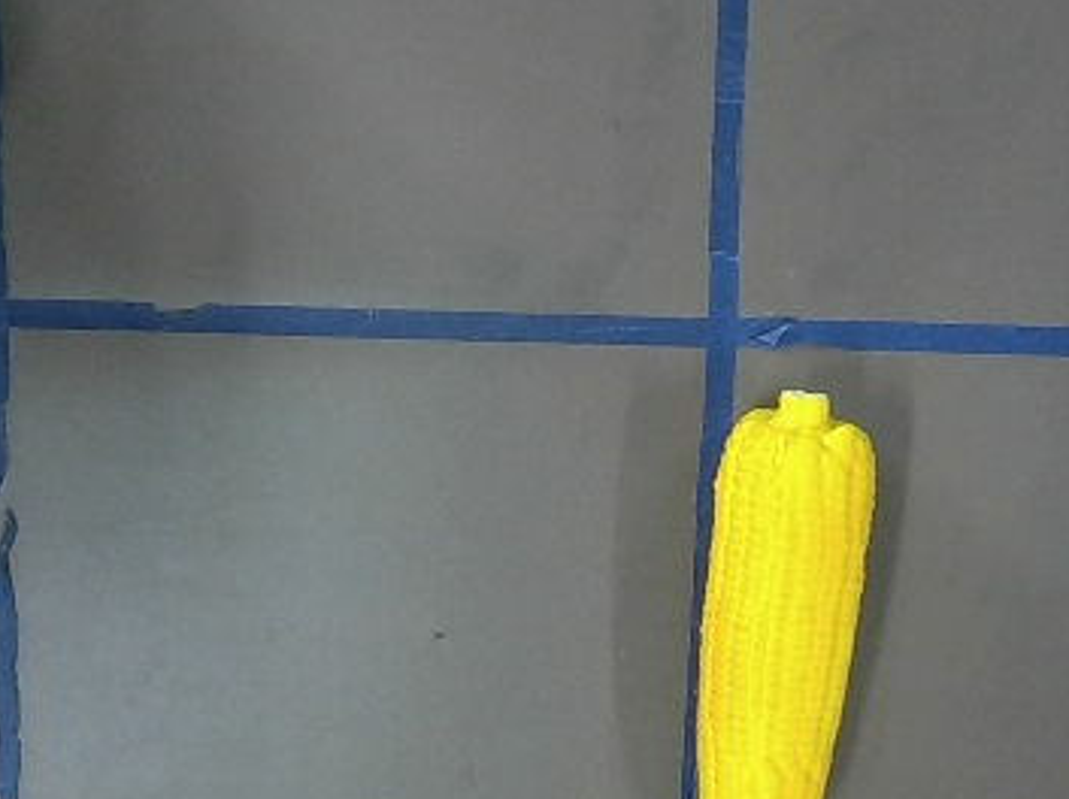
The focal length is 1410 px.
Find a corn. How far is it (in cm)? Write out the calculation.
Position in the image: (797, 473)
Edges: (705, 655), (850, 669)
Span in the image = sqrt((850 - 705)^2 + (669 - 655)^2) = 146 px
Physical span: about 4.6 cm
Depth = focal length * physical span / span in the image = 1410 * 4.6 / 146 = 44.4 cm
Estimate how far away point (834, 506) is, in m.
0.43
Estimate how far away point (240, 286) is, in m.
0.46
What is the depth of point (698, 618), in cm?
48.5
